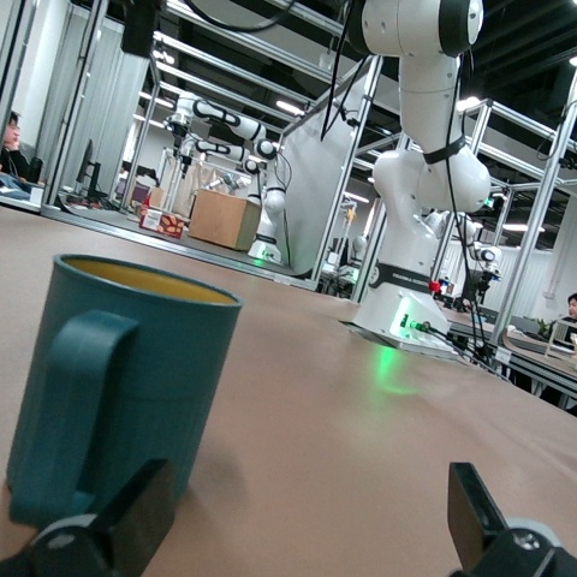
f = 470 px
[INFO] finger-to-cup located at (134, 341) gap: 8.6 cm
